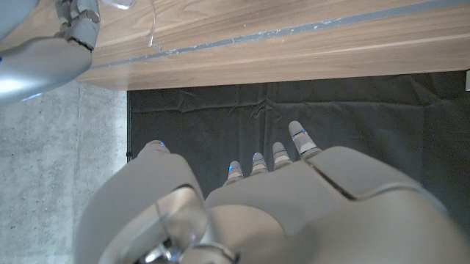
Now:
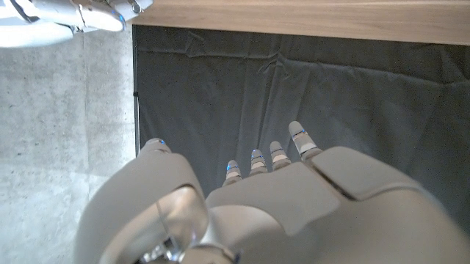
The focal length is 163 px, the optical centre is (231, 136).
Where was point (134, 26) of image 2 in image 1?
[129, 91]
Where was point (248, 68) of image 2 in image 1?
[240, 115]
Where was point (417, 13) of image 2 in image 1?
[381, 53]
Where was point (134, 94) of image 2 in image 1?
[127, 154]
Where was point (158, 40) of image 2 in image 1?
[151, 101]
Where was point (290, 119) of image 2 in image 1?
hidden
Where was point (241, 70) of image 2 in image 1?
[234, 117]
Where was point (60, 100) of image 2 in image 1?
[47, 172]
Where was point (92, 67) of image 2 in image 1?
[85, 134]
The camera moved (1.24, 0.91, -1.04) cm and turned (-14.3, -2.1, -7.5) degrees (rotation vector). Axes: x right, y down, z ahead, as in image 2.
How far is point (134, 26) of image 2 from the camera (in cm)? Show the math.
Same point in image 1: (129, 91)
Lens distortion: small, but non-square pixels can throw off triangulation
Depth by eye ≈ 83.7 cm
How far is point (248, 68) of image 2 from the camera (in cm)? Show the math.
Same point in image 1: (240, 115)
Lens distortion: small, but non-square pixels can throw off triangulation
Depth by eye ≈ 57.3 cm
